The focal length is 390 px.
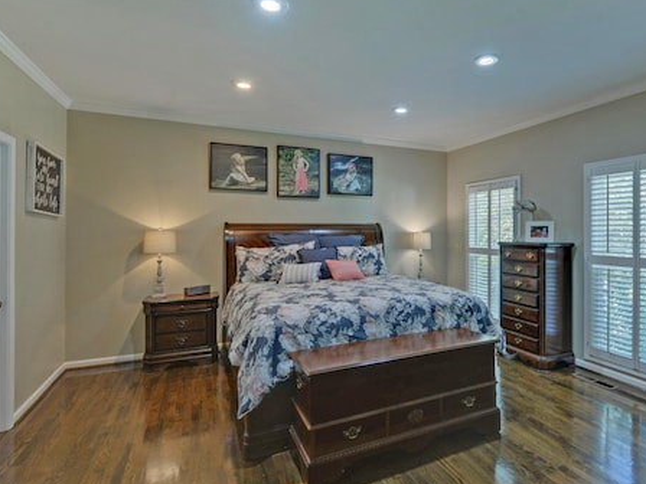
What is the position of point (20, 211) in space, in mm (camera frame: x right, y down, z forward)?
(-2232, -228, 3288)

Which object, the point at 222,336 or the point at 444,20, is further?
the point at 222,336

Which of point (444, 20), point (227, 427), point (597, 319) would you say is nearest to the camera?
point (444, 20)

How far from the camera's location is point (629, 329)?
3152mm

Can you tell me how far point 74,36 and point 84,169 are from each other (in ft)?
5.93

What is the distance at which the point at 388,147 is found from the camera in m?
5.53

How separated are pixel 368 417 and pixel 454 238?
3989mm

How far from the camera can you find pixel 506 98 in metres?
3.60

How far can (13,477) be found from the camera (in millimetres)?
2477

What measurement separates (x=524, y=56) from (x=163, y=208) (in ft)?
12.8

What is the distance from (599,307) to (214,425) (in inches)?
142

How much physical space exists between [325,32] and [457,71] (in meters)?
1.18

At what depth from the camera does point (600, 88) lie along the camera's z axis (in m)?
3.21

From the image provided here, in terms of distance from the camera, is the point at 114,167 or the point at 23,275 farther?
the point at 114,167

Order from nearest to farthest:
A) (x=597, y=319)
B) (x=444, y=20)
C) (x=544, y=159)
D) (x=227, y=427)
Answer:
(x=444, y=20), (x=227, y=427), (x=597, y=319), (x=544, y=159)

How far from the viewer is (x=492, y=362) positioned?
2544 millimetres

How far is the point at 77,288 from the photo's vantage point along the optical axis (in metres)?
4.38

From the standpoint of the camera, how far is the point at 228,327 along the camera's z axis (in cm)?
422

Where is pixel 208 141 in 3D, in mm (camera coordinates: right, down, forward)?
(-1287, -1162, 4773)

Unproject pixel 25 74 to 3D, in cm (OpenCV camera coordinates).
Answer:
(-225, -129, 339)

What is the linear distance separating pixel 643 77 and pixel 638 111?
321mm

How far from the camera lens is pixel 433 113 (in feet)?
13.6

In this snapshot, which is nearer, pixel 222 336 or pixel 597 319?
pixel 597 319
